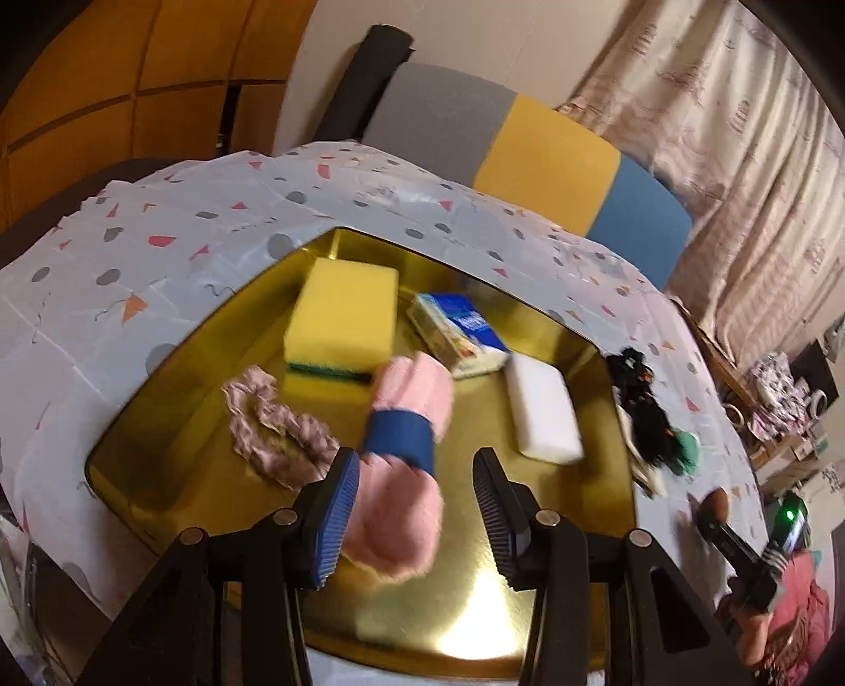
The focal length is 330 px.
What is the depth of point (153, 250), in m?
0.24
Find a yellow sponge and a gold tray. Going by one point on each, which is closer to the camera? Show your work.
Yellow sponge: pixel (341, 327), depth ~ 20.9 cm
Gold tray: pixel (165, 465), depth ~ 13.4 cm
Depths: 13.4 < 20.9
Answer: gold tray
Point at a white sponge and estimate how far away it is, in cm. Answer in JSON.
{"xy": [544, 415], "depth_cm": 22.9}
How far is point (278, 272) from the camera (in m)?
0.21
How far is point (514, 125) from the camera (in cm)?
72.6
